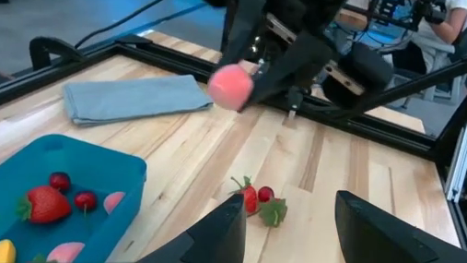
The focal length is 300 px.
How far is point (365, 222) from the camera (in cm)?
8.0
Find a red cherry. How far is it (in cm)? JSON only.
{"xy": [86, 197], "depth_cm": 33.6}
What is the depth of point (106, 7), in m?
3.256
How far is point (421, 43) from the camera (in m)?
1.846
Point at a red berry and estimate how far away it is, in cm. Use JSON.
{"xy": [59, 181], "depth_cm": 34.5}
